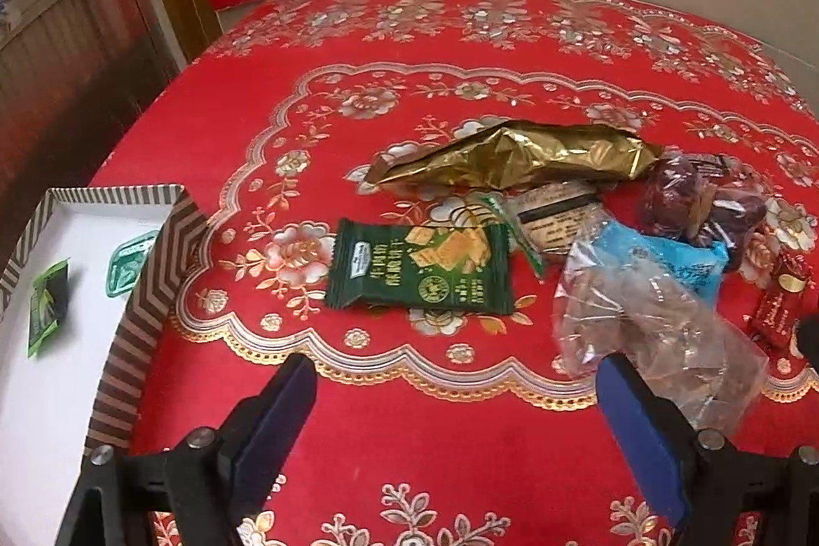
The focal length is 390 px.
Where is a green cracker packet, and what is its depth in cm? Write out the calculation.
Pixel: (421, 269)
Endpoints: (331, 265), (509, 268)
Apparent size = sqrt((509 - 331)^2 + (268 - 265)^2) = 178 px
Physical size ≈ 9.5 cm
Depth = focal length * physical size / apparent size = 390 * 9.5 / 178 = 20.8 cm
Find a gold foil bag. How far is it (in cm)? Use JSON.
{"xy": [517, 155], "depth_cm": 22.3}
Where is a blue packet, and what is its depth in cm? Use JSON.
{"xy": [682, 262], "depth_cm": 17.6}
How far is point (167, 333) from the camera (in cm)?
18.7
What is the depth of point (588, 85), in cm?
31.5
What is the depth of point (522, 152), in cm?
22.1
